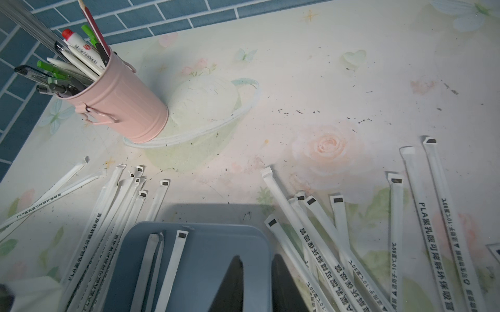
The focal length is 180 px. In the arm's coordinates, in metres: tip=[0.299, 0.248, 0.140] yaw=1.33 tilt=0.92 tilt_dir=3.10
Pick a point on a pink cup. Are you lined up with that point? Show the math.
Pink cup: pixel (124, 106)
Spot straight below the gripper: (280, 254)
Error right in the picture ≈ -0.219 m
Error up in the picture ≈ 0.189 m
Picture right, in the arm's axes = (cos(yaw), sin(yaw)) = (cos(1.33), sin(1.33)) = (0.238, 0.971)
Picture up, in the arm's axes = (-sin(yaw), cos(yaw)) = (-0.971, 0.238)
Move = error right · picture right + error up · picture up = -0.219 · (0.238, 0.971) + 0.189 · (-0.971, 0.238) = (-0.236, -0.168) m
New position = tip + move = (0.299, 0.248) + (-0.236, -0.168) = (0.063, 0.080) m
Length of the move = √((-0.236)² + (-0.168)²) = 0.290 m
Lined up (within 0.02 m)? 0.290 ≥ 0.02, so no
